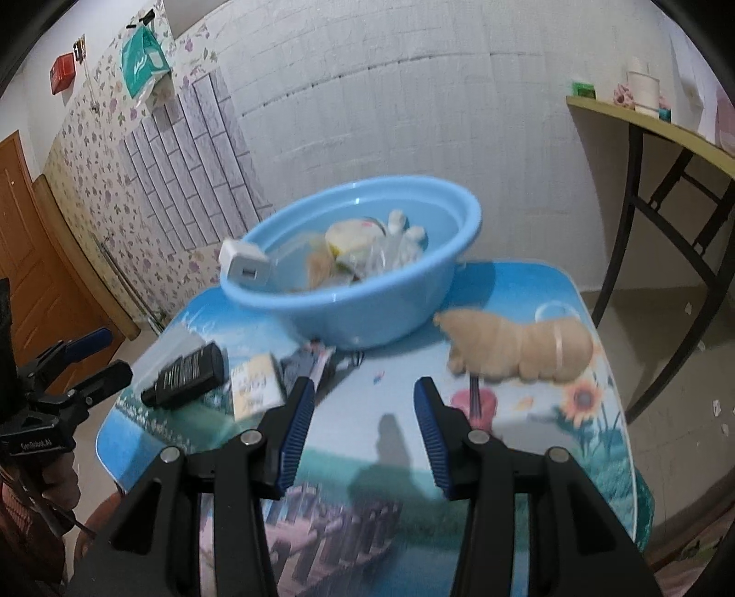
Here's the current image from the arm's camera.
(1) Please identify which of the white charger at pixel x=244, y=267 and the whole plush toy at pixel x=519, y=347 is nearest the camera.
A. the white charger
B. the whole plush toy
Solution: B
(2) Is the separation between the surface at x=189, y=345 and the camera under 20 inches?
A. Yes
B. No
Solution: A
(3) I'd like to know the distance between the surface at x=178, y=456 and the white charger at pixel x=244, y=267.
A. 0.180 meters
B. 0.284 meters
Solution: A
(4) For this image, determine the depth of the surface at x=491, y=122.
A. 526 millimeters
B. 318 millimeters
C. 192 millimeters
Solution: A
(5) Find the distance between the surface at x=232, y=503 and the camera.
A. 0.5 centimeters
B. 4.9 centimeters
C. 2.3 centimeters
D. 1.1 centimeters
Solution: B
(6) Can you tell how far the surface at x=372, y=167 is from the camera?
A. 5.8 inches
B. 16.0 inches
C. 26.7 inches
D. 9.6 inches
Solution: C
